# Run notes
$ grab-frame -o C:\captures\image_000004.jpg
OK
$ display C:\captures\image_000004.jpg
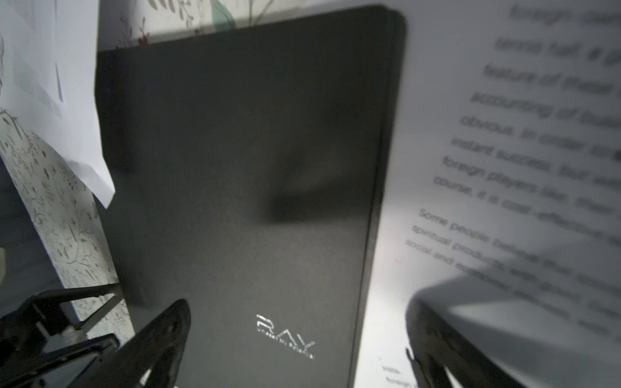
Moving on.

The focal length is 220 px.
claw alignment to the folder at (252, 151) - Left 22 millimeters, up 55 millimeters.
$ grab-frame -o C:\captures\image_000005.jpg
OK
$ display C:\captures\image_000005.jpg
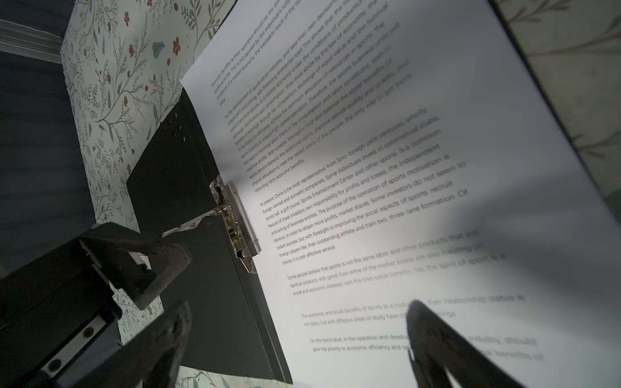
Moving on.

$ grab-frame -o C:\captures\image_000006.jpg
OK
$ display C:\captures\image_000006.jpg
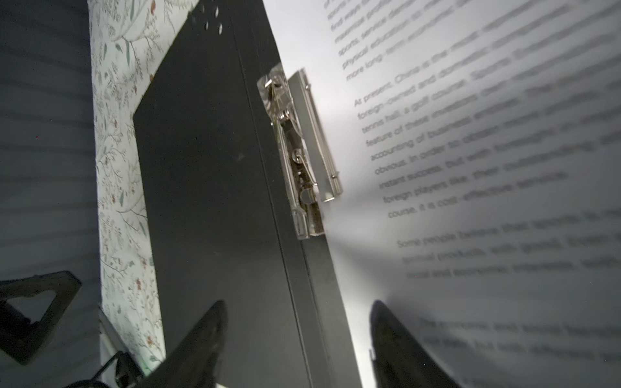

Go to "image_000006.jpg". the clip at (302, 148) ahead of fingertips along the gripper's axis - 61 millimeters.
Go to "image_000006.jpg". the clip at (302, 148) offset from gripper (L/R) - Right 3 millimeters.
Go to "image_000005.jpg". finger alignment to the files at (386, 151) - Right 55 millimeters, up 47 millimeters.
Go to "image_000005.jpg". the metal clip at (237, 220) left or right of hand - Left.
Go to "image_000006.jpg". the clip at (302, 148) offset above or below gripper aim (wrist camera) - Up 50 millimeters.
